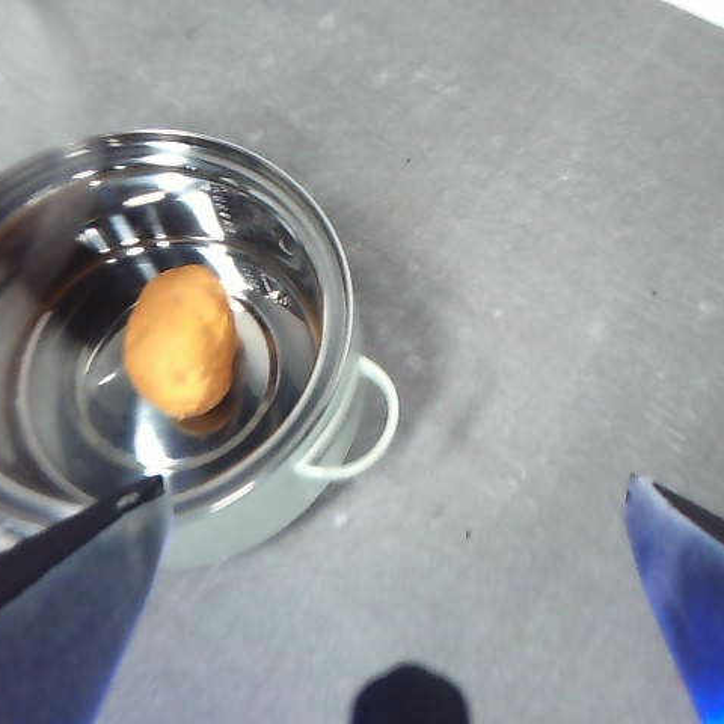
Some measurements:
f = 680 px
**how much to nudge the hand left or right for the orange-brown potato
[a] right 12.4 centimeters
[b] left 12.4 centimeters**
b

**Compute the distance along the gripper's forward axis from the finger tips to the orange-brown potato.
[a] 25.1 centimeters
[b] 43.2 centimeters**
a

